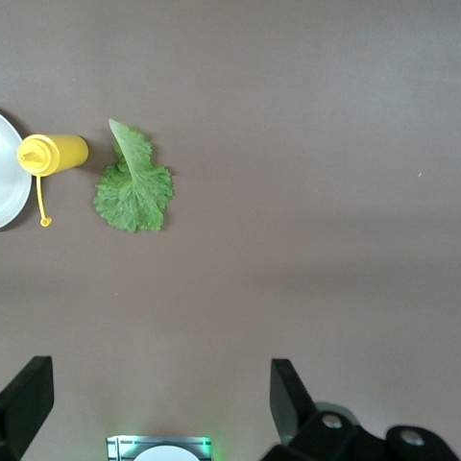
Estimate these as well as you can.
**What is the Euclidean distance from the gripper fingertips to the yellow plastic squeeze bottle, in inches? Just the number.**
12.7

